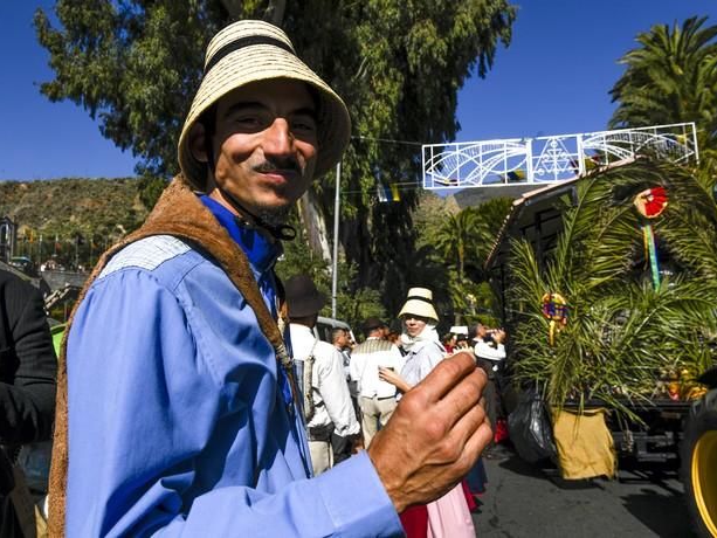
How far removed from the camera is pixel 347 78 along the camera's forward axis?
1823cm

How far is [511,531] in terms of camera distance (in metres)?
5.23

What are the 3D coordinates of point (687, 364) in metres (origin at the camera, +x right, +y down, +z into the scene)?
(3.44, 1.00, 6.36)

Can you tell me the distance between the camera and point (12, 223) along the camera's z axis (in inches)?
2710

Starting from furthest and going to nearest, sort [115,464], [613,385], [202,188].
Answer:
[613,385] > [202,188] > [115,464]

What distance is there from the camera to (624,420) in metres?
6.23

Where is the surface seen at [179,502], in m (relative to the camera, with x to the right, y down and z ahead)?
(-0.27, 0.35, 0.88)

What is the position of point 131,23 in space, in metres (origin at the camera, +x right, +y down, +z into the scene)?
(-6.67, -7.20, 17.41)

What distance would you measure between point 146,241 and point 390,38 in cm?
1867

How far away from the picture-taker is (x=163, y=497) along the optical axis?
0.85m

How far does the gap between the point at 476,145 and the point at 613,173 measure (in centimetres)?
1278

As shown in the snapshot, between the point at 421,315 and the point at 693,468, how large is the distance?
2601 mm

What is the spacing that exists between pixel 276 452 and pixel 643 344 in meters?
6.17

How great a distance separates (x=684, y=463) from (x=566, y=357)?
1798mm

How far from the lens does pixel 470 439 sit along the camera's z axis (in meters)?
0.95

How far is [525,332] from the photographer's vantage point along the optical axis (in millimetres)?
7074

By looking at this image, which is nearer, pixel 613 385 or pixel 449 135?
pixel 613 385

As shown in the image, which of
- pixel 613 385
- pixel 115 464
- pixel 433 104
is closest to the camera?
pixel 115 464

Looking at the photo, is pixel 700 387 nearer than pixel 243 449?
No

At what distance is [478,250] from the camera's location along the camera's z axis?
40.0 feet

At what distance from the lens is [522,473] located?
24.0 feet

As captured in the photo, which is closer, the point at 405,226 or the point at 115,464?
the point at 115,464

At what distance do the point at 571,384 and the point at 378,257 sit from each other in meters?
18.5
